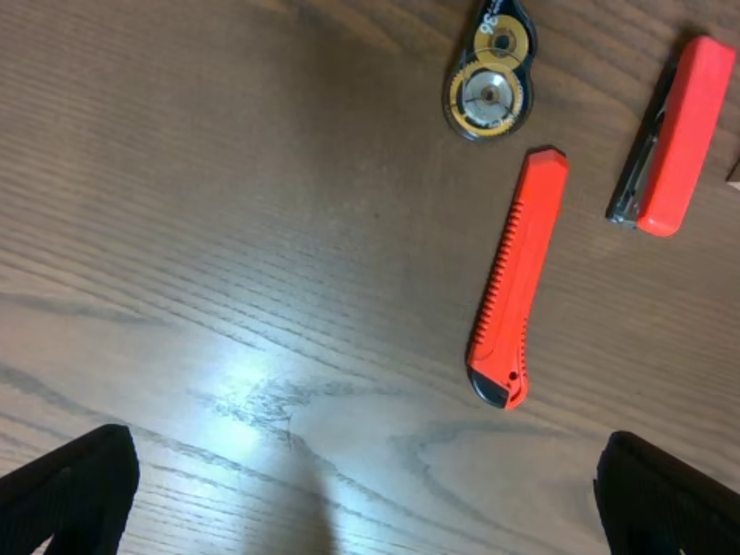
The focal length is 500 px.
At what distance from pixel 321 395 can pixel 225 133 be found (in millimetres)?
158

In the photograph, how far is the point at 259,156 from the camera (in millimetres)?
273

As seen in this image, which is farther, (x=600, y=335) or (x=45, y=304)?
(x=600, y=335)

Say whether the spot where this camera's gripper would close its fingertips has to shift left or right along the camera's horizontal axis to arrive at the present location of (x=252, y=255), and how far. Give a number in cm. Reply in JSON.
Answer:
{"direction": "left", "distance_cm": 6.4}

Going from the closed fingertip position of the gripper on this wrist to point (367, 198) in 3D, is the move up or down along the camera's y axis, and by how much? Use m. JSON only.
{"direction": "up", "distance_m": 0.078}

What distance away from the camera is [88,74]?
260 millimetres

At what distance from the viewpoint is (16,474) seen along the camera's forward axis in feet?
0.232

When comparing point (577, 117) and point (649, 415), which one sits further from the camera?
point (649, 415)

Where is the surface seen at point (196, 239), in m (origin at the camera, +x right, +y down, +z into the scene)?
(-0.096, -0.021, 0.277)

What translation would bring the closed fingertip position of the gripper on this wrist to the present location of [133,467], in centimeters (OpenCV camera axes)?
(-4.3, 0.3, 0.0)

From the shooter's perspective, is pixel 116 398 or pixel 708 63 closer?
pixel 708 63

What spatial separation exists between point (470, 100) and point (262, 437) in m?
0.224

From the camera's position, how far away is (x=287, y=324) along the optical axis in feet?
0.943

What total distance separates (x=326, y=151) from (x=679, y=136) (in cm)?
18.1

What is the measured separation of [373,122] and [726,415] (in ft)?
0.936

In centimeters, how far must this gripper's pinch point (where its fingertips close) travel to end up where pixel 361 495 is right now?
23.4

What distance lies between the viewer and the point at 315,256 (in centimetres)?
28.3

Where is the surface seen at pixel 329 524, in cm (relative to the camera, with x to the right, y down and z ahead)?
(-2.5, 15.3, 30.8)

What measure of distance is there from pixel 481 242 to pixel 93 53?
233 mm

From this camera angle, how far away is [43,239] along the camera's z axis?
27.1 centimetres

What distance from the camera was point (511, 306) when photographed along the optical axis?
0.282m

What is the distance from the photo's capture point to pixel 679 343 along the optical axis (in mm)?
306

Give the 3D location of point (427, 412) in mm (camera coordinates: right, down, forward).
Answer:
(35, 81, 302)

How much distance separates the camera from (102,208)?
27.1 cm

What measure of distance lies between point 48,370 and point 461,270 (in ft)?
0.799

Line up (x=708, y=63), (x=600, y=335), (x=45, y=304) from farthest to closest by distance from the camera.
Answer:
(x=600, y=335)
(x=45, y=304)
(x=708, y=63)

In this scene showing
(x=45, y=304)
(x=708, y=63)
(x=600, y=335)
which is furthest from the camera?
(x=600, y=335)
